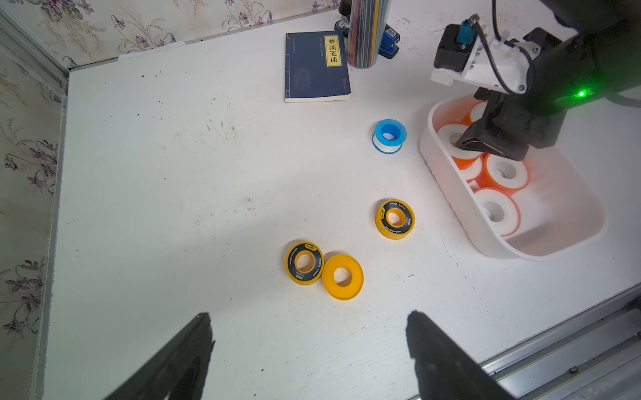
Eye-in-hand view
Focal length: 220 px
[request] For alignment with the plain yellow roll @ (342, 276), is a left correction of the hand required?
[reply] no
[request] What's the along-axis gap between the gripper tips and the plain yellow roll @ (342, 276)? Use inches.
[reply] 6.9 inches
